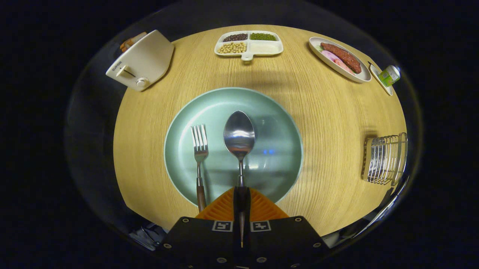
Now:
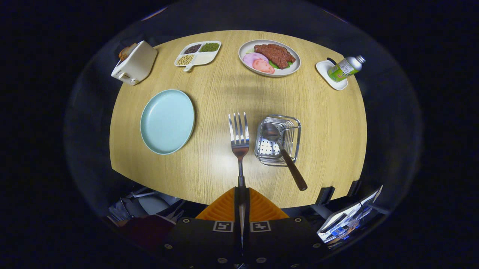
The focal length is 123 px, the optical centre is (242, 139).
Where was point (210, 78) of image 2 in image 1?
[291, 76]
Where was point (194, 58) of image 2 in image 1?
[249, 47]
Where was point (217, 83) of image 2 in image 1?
[305, 83]
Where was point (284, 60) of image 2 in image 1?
[356, 64]
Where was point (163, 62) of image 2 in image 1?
[188, 55]
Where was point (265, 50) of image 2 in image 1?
[335, 50]
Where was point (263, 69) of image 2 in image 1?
[347, 72]
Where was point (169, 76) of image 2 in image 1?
[208, 70]
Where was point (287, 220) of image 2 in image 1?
on the gripper
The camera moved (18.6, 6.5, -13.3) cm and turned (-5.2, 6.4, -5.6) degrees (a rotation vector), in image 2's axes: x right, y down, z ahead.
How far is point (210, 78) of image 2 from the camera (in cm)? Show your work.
Match in image 1: (291, 76)
Lens distortion: too large to triangulate
Depth ≈ 32.4 cm
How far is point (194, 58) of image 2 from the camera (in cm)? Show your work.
Match in image 1: (249, 47)
Lens distortion: too large to triangulate
Depth ≈ 31.3 cm
